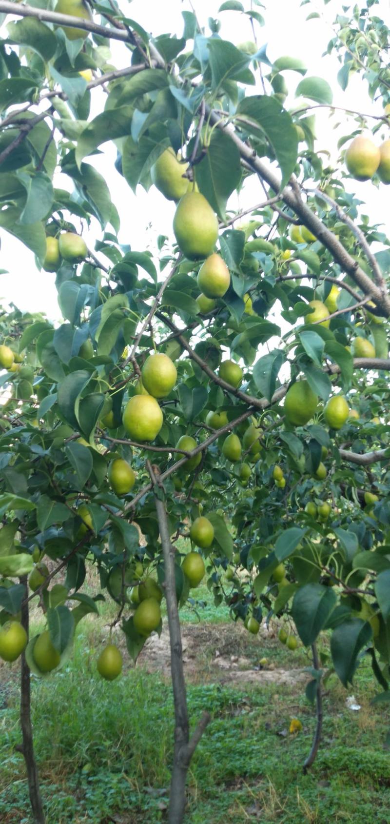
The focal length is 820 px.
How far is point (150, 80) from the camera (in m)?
1.88
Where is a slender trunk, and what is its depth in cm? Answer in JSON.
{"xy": [319, 714], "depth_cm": 473.2}
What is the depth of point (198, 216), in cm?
202.6
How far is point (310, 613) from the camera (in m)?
1.94
